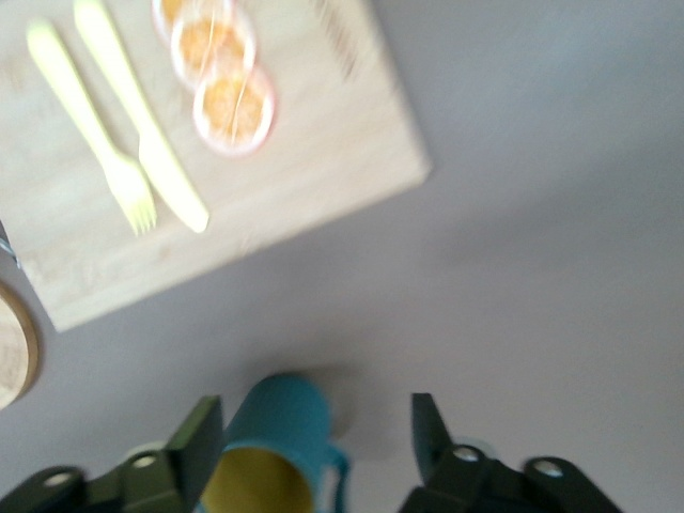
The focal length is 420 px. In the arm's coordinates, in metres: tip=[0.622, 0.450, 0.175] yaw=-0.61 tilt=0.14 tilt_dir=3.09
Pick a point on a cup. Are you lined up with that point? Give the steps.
Cup: pixel (279, 451)
Spot straight below the gripper: (354, 290)
Offset right in the picture ≈ -0.036 m
Offset up in the picture ≈ -0.068 m
Picture right, in the arm's axes = (cos(yaw), sin(yaw)) = (cos(-0.61), sin(-0.61)) = (0.820, -0.573)
Picture up, in the arm's axes = (-sin(yaw), cos(yaw)) = (0.573, 0.820)
Move = offset right · picture right + offset up · picture up = -0.036 · (0.820, -0.573) + (-0.068) · (0.573, 0.820) = (-0.068, -0.035) m
New position = tip + move = (0.622, 0.450) + (-0.068, -0.035) = (0.554, 0.415) m
Length of the move = √((-0.068)² + (-0.035)²) = 0.076 m
Lined up (within 0.02 m)? 0.076 ≥ 0.02, so no
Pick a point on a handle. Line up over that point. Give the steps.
Handle: pixel (48, 52)
Spot straight below the gripper: (354, 290)
Offset right in the picture ≈ -0.218 m
Offset up in the picture ≈ 0.182 m
Picture right, in the arm's axes = (cos(yaw), sin(yaw)) = (cos(-0.61), sin(-0.61)) = (0.820, -0.573)
Picture up, in the arm's axes = (-sin(yaw), cos(yaw)) = (0.573, 0.820)
Move = offset right · picture right + offset up · picture up = -0.218 · (0.820, -0.573) + 0.182 · (0.573, 0.820) = (-0.074, 0.274) m
New position = tip + move = (0.622, 0.450) + (-0.074, 0.274) = (0.548, 0.724) m
Length of the move = √((-0.074)² + 0.274²) = 0.284 m
Already lined up (within 0.02 m)? 0.284 ≥ 0.02, so no
